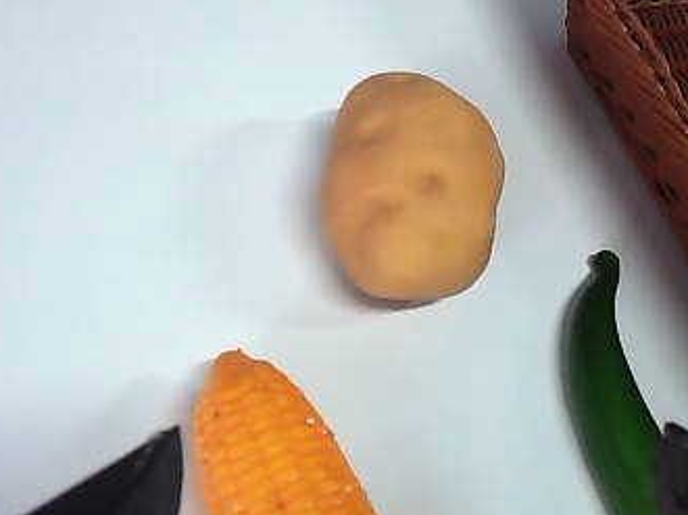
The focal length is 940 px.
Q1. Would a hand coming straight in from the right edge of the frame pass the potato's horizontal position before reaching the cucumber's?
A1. no

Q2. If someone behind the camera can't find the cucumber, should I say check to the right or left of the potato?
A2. right

